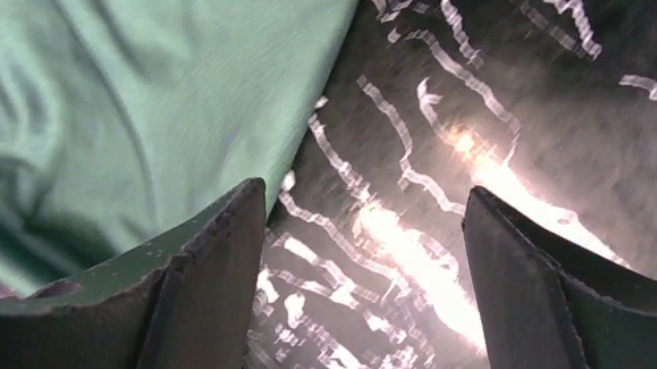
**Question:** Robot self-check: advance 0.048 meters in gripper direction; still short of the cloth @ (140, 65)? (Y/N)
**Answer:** Y

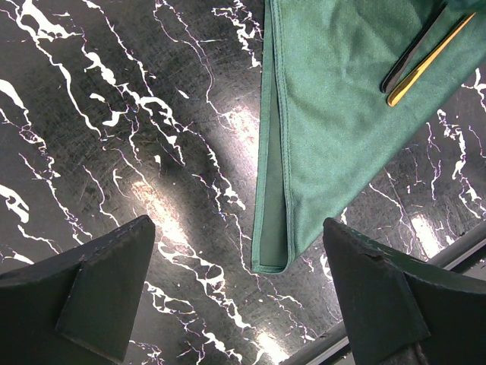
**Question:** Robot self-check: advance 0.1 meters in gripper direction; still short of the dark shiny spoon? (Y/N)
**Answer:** Y

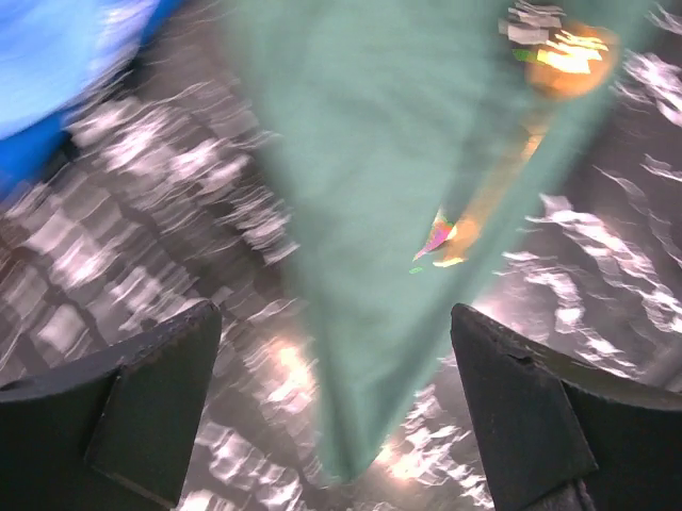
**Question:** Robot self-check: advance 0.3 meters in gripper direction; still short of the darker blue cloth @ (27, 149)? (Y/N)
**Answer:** N

